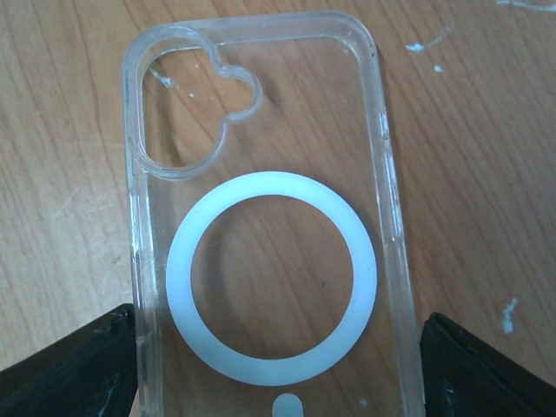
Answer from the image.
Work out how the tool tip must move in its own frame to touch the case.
Left by 0.003 m, then up by 0.007 m, then forward by 0.012 m.
